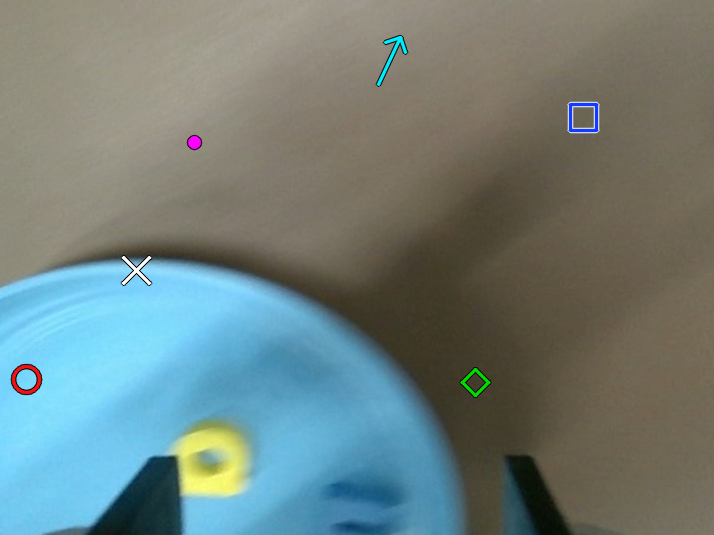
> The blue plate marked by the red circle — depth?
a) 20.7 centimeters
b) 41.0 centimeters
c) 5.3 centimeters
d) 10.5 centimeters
a)
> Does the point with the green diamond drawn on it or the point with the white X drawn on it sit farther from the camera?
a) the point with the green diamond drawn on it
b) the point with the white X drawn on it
a)
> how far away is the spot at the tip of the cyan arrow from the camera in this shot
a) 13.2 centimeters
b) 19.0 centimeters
b)
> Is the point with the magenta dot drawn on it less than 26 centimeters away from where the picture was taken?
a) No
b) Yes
b)
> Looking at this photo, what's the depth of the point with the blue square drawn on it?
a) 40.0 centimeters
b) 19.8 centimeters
b)
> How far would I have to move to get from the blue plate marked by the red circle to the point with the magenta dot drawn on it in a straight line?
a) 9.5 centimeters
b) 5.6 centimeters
a)
